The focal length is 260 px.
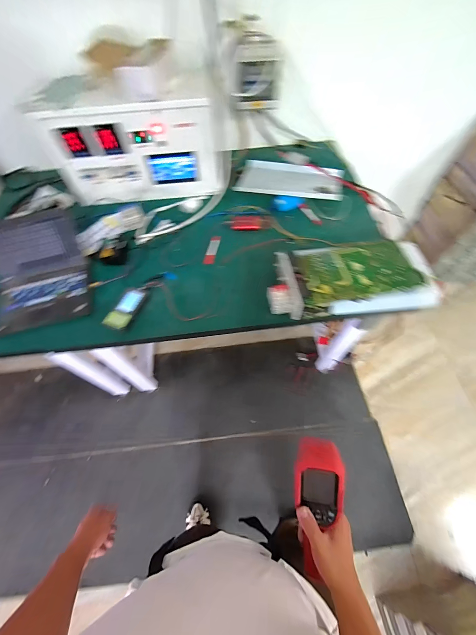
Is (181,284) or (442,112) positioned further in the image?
(442,112)

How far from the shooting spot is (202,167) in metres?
1.07

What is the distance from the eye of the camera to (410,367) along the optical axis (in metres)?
1.53

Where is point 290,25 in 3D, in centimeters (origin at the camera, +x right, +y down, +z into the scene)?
(35.3, -194.9, 176.6)

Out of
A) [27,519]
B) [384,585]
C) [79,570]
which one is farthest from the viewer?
[27,519]

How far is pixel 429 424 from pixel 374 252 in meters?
1.09

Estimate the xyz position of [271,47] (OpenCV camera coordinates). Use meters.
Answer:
(0.115, -0.933, 0.915)

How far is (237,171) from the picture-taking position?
3.943 feet

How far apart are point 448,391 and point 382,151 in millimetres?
1582

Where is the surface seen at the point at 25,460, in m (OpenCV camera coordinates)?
(-1.165, 0.781, 1.450)

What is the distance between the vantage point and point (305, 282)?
2.663 feet

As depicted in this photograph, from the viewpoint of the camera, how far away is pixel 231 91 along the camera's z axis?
1034 millimetres

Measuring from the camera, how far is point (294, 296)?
2.614ft

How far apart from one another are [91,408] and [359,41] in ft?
9.29

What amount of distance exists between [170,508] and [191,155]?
1.55 meters

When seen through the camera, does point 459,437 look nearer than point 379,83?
Yes

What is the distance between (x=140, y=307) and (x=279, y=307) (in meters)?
0.45

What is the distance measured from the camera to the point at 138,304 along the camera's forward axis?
33.97 inches

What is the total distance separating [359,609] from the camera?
0.36 m

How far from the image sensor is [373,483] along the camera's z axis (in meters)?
1.29

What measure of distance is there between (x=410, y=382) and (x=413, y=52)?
195.7 cm

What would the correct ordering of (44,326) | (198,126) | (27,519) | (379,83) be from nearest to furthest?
(44,326) → (198,126) → (27,519) → (379,83)

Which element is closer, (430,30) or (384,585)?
(384,585)
